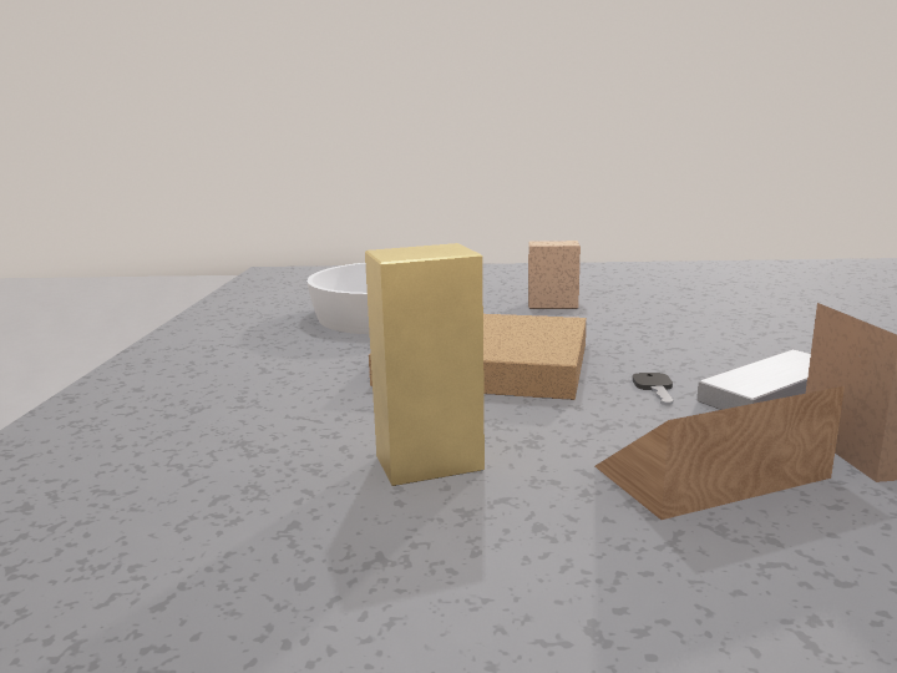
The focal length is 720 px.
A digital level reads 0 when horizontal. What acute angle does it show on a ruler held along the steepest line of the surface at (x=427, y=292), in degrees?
approx. 90 degrees
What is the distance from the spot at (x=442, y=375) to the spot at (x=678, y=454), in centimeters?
approx. 10.7 centimetres
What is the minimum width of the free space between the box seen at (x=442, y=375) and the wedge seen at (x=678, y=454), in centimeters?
approx. 5.4 centimetres
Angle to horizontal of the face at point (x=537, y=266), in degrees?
approx. 90 degrees
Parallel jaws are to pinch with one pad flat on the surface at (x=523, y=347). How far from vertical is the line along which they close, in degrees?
approx. 0 degrees
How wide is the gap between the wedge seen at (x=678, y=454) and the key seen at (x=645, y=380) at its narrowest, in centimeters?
approx. 4.8 centimetres
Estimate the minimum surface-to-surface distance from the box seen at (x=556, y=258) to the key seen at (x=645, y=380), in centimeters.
approx. 17.4 centimetres
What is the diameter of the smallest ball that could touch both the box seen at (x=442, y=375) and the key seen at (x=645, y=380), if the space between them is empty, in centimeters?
approx. 12.6 centimetres
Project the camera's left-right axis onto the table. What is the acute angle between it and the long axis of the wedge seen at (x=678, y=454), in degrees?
approx. 21 degrees
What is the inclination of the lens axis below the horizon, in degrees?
approx. 17 degrees
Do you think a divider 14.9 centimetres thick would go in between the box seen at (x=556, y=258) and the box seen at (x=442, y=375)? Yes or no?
yes
